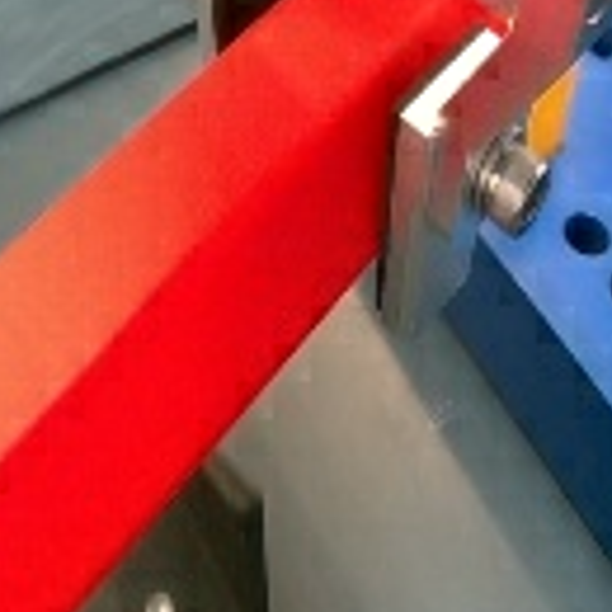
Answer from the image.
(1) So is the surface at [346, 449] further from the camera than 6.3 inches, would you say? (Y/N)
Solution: Y
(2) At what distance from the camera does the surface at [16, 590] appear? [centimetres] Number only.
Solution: 10.7
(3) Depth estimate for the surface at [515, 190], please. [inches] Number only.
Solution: 4.9
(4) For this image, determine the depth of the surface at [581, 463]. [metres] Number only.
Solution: 0.278
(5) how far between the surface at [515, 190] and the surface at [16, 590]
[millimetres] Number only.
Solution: 93
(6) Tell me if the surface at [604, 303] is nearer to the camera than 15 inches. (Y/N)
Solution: Y
